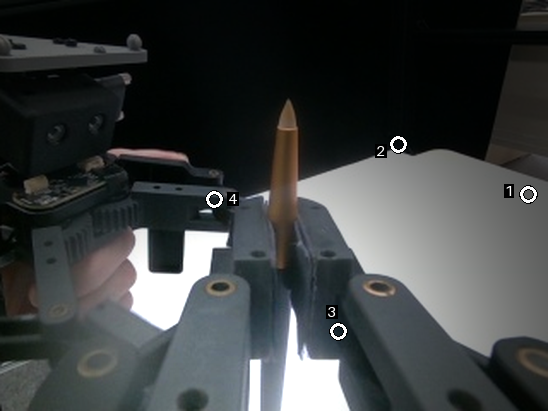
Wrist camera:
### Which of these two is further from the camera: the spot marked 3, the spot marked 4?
the spot marked 4

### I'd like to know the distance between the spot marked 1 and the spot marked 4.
48.3 centimetres

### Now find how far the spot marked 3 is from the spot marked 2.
140.7 centimetres

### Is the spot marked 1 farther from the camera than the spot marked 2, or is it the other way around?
the spot marked 2

